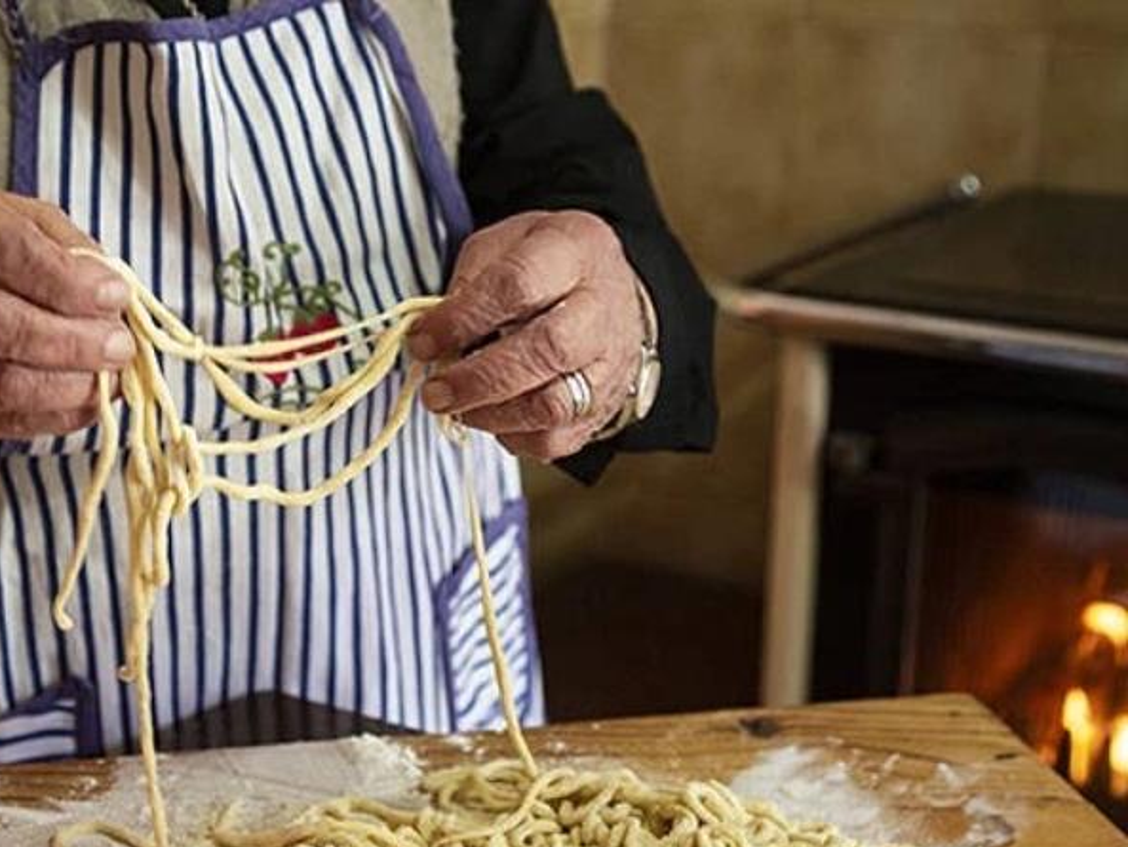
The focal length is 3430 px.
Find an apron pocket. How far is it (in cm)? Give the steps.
Location: (470, 625)
Endpoints: (478, 728), (508, 501)
Size in pixels = sqrt((508 - 478)**2 + (728 - 501)**2) = 229 px
Actual size ~ 11.5 cm
Distance from the camera = focal length * actual size / size in pixels = 3430 * 11.5 / 229 = 172.2 cm
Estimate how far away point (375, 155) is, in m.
1.616
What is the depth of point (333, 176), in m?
1.606
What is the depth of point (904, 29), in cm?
244.2
